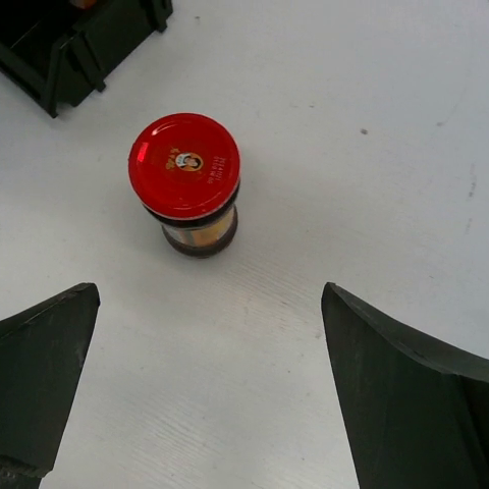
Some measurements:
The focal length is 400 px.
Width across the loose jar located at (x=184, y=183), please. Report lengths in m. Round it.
~0.06 m
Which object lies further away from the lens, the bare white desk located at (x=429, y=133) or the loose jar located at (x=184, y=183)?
The bare white desk
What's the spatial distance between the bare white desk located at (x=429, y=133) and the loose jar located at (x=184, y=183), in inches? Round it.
~11 in
